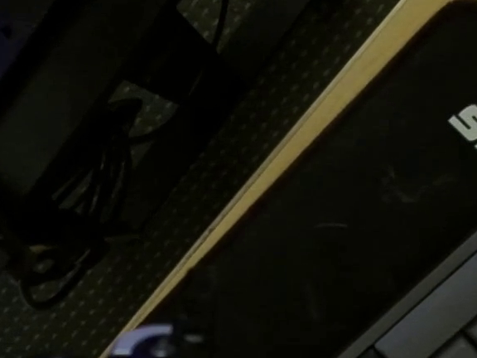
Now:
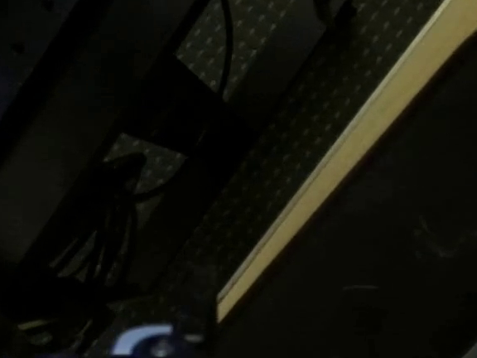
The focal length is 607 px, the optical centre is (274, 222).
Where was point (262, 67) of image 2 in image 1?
[256, 20]
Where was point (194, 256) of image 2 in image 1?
[180, 203]
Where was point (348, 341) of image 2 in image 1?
[319, 271]
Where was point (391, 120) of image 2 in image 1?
[369, 79]
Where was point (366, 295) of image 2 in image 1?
[338, 232]
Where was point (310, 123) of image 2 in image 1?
[299, 79]
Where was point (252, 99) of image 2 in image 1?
[243, 51]
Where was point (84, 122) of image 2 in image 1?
[92, 64]
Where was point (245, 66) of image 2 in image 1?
[238, 18]
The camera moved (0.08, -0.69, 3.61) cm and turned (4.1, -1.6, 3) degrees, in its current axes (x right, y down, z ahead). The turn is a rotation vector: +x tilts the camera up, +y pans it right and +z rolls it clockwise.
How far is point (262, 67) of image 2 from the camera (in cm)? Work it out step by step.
In image 1: (256, 20)
Lens distortion: small
Without the rotation = (256, 20) rotated by (-4.1, 1.6, -3) degrees = (264, 68)
Shift in x = 264 - 262 = 2 px, too small to triangulate
Estimated depth ≈ 101.8 cm
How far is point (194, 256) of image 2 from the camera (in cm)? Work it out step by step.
In image 1: (180, 203)
Lens distortion: small
Without the rotation = (180, 203) rotated by (-4.1, 1.6, -3) degrees = (198, 251)
Shift in y = 251 - 256 = -5 px, too small to triangulate
Estimated depth ≈ 106.7 cm
